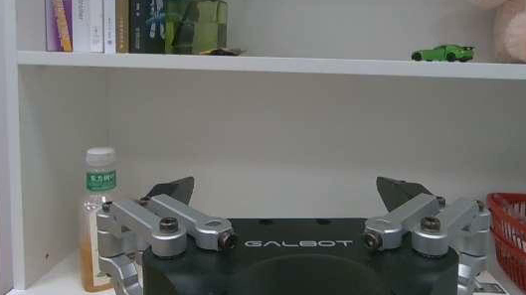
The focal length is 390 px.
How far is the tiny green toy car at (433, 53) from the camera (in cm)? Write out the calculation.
Physical span ≈ 8.1 cm
Opposite edges: (412, 53), (474, 53)
Apparent span = 474 − 412 = 62 px
Distance = focal length × physical span ÷ apparent span = 390 × 8.1 ÷ 62 = 51.0 cm
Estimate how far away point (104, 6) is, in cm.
56.4
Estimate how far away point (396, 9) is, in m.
0.696
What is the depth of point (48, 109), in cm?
59.8
